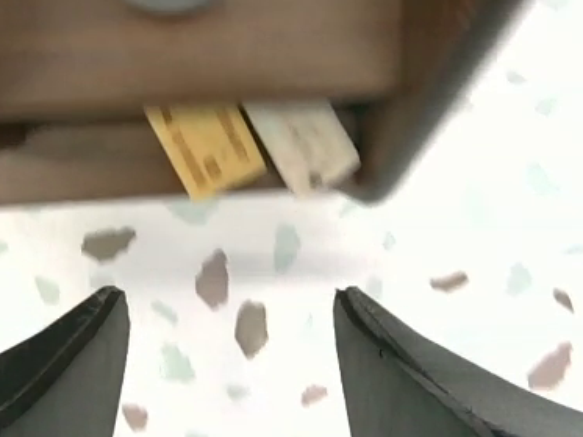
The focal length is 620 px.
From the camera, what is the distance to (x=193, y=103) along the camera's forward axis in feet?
0.427

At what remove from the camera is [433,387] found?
0.087m

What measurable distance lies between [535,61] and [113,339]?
0.181 metres

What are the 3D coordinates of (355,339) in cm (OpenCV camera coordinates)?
(1.3, 2.5, 12.8)

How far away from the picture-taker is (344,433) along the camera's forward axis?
0.769 feet

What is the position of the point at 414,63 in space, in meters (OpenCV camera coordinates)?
(0.024, -0.031, 0.124)

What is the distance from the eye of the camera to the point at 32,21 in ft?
0.395

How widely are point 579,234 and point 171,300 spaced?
0.504 feet

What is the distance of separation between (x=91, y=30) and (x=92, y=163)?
52 millimetres

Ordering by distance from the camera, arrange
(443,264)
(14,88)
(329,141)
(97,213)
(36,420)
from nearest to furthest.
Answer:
(36,420)
(14,88)
(329,141)
(97,213)
(443,264)

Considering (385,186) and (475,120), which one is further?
(475,120)

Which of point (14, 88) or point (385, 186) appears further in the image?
point (385, 186)

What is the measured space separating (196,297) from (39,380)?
13.6cm

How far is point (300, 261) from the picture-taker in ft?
0.739

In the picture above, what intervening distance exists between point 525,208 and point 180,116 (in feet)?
0.460

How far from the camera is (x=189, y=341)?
22.2 cm

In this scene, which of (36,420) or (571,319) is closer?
(36,420)

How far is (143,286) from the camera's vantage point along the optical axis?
0.715 feet

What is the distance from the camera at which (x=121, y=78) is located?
12.5cm

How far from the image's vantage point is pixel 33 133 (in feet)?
0.533

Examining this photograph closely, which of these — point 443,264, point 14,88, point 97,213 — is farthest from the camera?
point 443,264

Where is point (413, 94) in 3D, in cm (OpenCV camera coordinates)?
(2.4, -2.5, 12.6)

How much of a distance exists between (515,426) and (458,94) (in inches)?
2.79
